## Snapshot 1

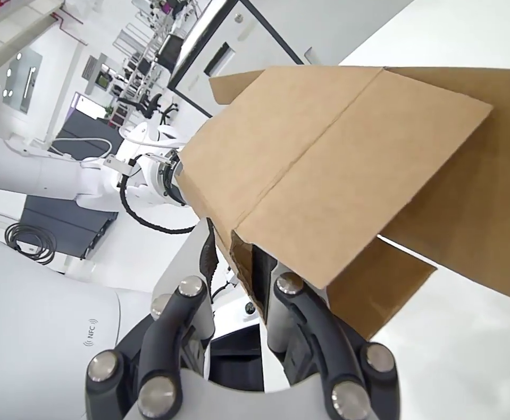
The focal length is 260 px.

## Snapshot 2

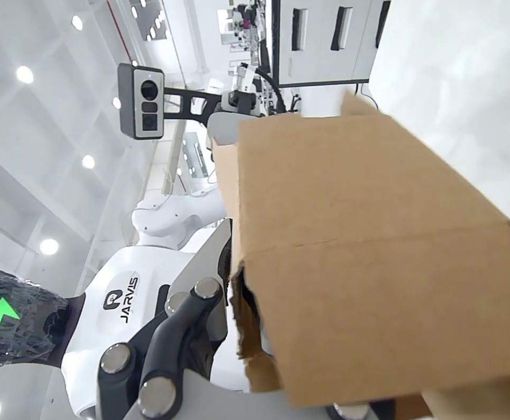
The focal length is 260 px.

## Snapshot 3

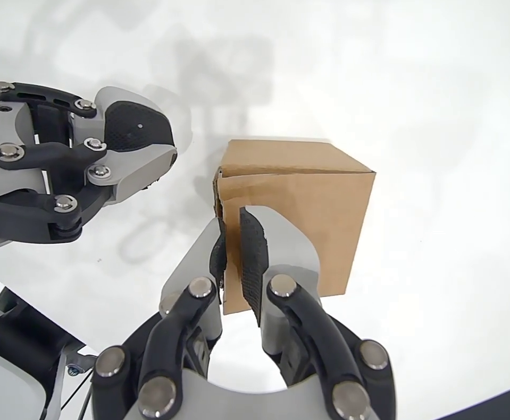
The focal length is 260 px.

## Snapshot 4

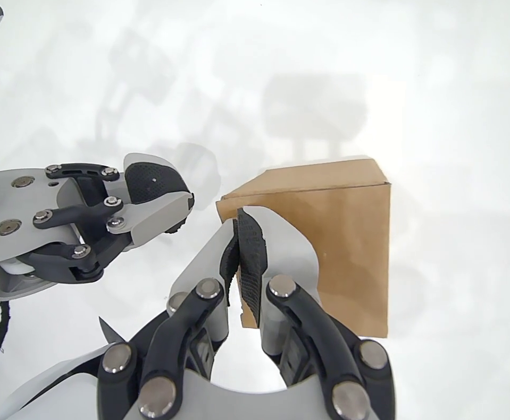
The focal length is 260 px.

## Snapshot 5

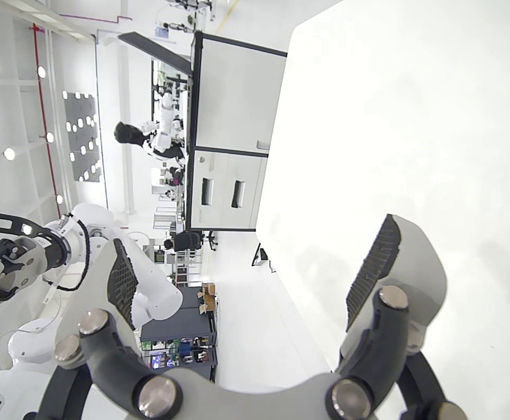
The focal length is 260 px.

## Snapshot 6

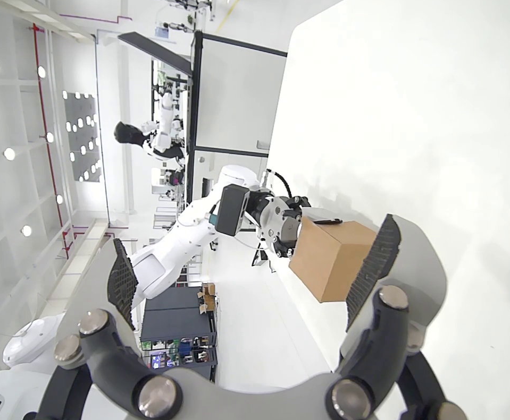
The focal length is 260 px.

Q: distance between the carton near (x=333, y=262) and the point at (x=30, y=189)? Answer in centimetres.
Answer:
695.4 cm
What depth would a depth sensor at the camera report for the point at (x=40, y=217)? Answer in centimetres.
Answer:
553.1 cm
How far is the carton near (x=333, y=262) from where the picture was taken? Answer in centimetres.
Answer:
27.9 cm
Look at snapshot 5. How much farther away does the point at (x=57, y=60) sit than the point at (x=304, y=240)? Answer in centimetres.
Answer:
517.6 cm
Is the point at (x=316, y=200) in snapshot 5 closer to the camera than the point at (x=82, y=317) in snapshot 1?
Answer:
No
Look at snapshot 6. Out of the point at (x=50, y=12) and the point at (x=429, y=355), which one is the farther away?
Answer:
The point at (x=50, y=12)
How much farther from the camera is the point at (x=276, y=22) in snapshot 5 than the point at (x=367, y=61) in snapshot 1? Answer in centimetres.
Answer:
201.4 cm
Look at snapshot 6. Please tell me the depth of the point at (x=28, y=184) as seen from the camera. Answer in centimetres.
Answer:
521.5 cm
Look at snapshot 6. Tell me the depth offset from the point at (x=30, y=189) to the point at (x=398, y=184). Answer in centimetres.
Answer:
-494.0 cm
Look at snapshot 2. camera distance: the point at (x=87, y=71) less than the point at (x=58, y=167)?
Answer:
No
